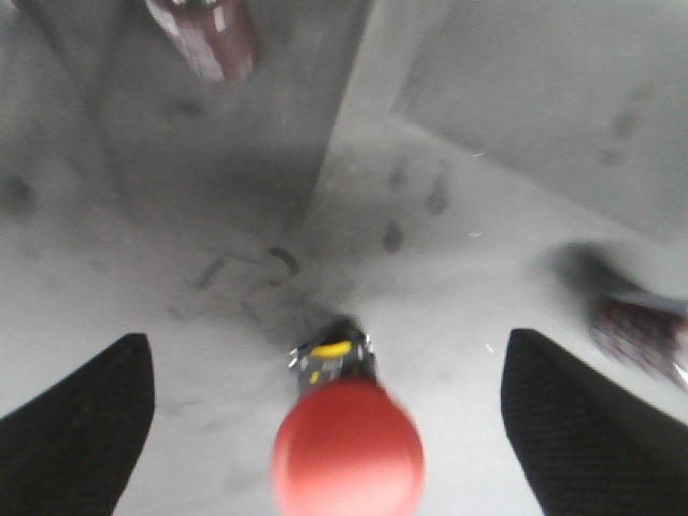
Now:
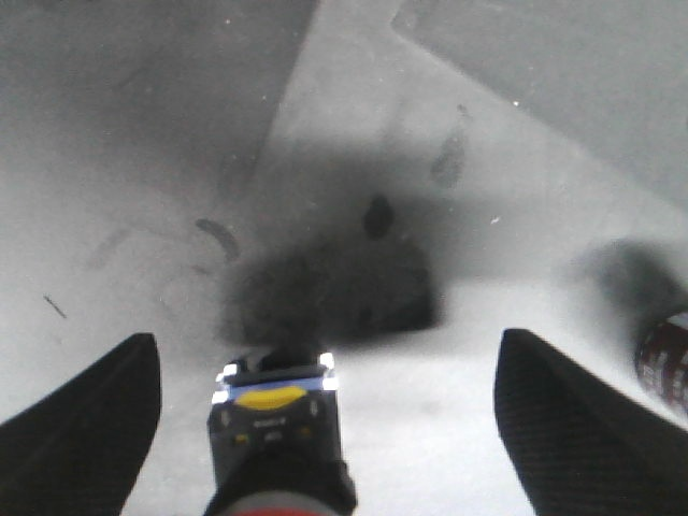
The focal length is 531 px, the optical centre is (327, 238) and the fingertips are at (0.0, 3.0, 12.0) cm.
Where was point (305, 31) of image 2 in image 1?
[333, 122]
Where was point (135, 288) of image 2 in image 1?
[230, 298]
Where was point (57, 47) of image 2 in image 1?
[173, 145]
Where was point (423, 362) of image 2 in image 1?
[436, 342]
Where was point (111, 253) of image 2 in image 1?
[213, 275]
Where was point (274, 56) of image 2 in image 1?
[313, 139]
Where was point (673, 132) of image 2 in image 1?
[592, 166]
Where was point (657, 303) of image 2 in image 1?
[601, 286]
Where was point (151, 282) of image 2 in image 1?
[240, 293]
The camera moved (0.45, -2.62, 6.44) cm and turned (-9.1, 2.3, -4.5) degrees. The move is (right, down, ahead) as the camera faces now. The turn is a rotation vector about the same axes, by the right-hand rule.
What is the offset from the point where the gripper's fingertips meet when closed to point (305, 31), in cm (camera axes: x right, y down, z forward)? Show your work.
In image 1: (333, 122)
Lens distortion: small
With the camera's turn undone = (333, 122) rotated by (9.1, -2.3, 4.5) degrees = (324, 30)
Parallax in x = 324 − 305 = 19 px
Pixels from centre = 324 − 327 = -3 px
Depth = (focal length × move right − pixels from centre × move ahead) ÷ parallax = (531 × 0.45 − (-3) × 6.44) ÷ 19 = (238.95 − (-19.32)) ÷ 19 = 258.27 ÷ 19 = 13.6 cm
Right of the camera = (x − centre x) × depth ÷ focal length = (305 − 327) × 13.6 ÷ 531 = -0.6 cm
Down from the camera = (y − centre y) × depth ÷ focal length = (31 − 238) × 13.6 ÷ 531 = -5.3 cm
From the fingertips = (right, down, depth) − fingertips = (-0.6, -5.3, 13.6) − (0.0, 3.0, 12.0) = (-0.6, -8.3, 1.6) cm
Is that point where the fingertips would close? no
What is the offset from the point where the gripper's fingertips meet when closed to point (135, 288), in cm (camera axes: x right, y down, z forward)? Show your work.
In image 1: (230, 298)
Lens distortion: small
With the camera's turn undone = (230, 298) rotated by (9.1, -2.3, 4.5) degrees = (207, 205)
Parallax in y = 205 − 288 = -83 px
Pixels from centre = 205 − 238 = -33 px
Depth = (focal length × move down − pixels from centre × move ahead) ÷ parallax = (531 × (-2.62) − (-33) × 6.44) ÷ (-83) = (-1391.22 − (-212.52)) ÷ (-83) = -1178.7 ÷ (-83) = 14.2 cm
Right of the camera = (x − centre x) × depth ÷ focal length = (135 − 327) × 14.2 ÷ 531 = -5.1 cm
Down from the camera = (y − centre y) × depth ÷ focal length = (288 − 238) × 14.2 ÷ 531 = 1.3 cm
From the fingertips = (right, down, depth) − fingertips = (-5.1, 1.3, 14.2) − (0.0, 3.0, 12.0) = (-5.1, -1.7, 2.2) cm
Is that point where the fingertips would close? no
